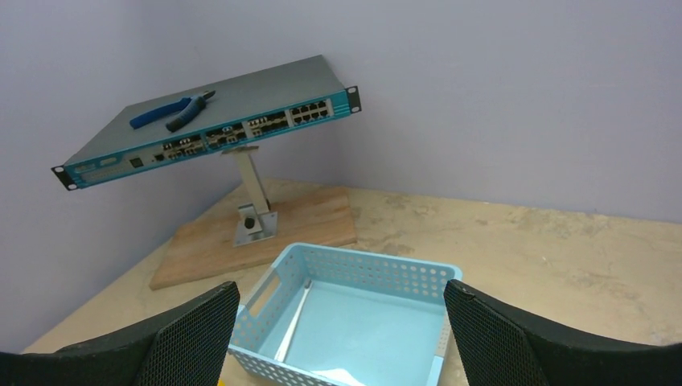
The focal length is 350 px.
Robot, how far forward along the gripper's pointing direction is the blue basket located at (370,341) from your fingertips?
15.3 cm.
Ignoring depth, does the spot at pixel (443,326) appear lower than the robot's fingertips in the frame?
Yes.
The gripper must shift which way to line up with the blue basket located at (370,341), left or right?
Right.
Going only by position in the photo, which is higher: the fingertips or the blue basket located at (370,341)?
The fingertips.
